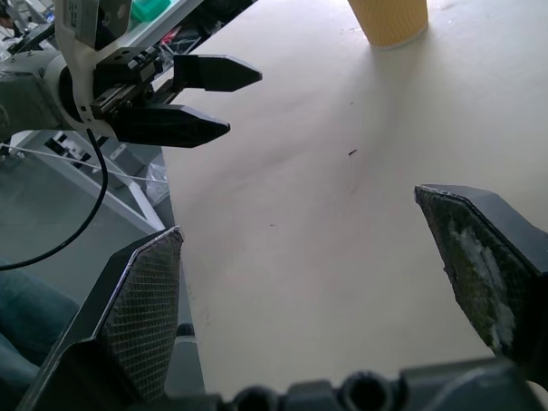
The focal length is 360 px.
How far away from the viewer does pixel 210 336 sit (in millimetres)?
210

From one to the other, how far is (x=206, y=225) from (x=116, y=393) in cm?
21.2

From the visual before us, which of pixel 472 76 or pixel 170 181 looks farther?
pixel 170 181

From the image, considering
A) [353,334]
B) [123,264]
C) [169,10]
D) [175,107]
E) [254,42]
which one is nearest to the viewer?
[123,264]

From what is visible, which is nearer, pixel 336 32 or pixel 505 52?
pixel 505 52

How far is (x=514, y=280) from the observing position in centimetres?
6.3

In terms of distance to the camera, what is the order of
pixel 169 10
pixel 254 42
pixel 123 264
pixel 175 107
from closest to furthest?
pixel 123 264 < pixel 175 107 < pixel 254 42 < pixel 169 10

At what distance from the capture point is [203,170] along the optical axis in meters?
0.322

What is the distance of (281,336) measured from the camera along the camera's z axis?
19.0 cm

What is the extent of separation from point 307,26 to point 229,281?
1.083ft

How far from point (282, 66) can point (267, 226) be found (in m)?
0.211

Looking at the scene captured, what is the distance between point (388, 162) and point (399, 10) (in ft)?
0.454

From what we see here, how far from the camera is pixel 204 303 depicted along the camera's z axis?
228mm

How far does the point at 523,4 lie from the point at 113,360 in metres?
0.355

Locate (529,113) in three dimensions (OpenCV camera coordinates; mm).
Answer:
(149, -53, 208)

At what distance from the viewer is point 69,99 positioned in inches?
10.63

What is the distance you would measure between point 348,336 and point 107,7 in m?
0.231

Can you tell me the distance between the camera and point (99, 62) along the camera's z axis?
9.66 inches

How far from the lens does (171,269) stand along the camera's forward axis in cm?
9.0

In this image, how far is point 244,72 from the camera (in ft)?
0.924

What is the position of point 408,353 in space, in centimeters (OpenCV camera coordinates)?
(5.9, 6.5, 15.7)

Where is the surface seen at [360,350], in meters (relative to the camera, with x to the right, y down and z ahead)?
(0.040, 0.067, 0.167)

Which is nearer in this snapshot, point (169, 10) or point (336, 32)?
point (336, 32)
